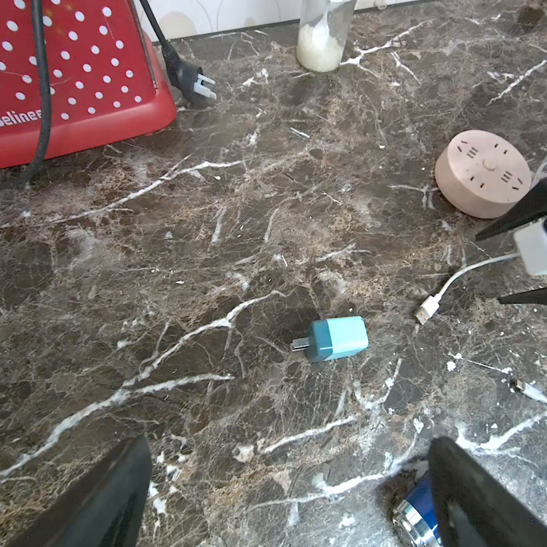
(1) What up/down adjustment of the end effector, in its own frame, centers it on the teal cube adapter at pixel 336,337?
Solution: 2.8 in down
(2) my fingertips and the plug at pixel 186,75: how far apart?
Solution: 15.3 in
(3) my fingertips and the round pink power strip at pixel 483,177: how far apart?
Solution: 14.7 in
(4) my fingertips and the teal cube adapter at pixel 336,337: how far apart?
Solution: 6.5 in
